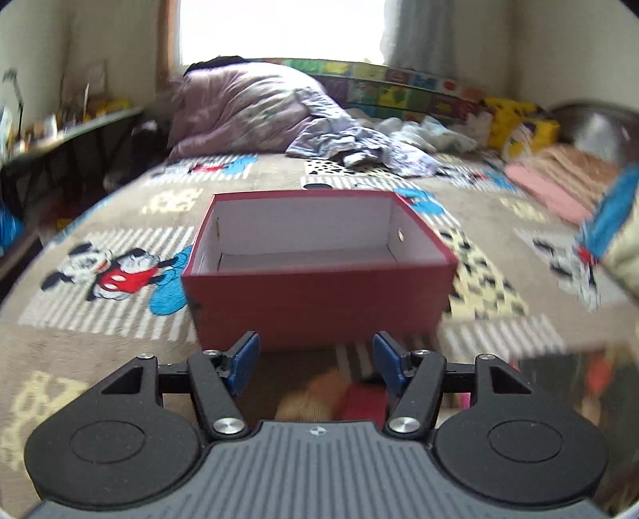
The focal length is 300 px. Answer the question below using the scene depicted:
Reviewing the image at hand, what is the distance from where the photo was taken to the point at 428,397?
7.0 cm

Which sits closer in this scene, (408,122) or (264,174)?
(264,174)

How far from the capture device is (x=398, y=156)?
3.326 feet

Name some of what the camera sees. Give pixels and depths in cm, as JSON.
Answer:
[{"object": "red box", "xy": [320, 296], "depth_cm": 27.6}, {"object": "crumpled duvet", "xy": [248, 108], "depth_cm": 102.5}, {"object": "Mickey Mouse blanket", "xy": [120, 276], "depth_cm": 40.6}]

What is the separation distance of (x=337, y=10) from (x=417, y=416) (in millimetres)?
1873

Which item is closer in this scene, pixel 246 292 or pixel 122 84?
pixel 246 292

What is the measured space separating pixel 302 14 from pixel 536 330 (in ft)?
5.879

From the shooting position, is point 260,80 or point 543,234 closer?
point 543,234

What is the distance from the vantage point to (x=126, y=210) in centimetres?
62.4

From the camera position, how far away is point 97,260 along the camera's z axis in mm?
439

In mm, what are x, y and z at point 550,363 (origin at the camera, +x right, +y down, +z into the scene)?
(277, 116, 261)

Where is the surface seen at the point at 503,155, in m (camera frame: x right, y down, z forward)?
(1.032, -0.610, 1.339)

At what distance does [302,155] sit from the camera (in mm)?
1003

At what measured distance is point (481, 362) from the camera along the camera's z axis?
8.4cm

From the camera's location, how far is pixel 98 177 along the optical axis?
147.8 cm

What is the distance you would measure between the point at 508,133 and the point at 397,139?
0.766m

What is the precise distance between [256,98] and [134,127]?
3.079 ft

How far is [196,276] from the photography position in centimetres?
25.0
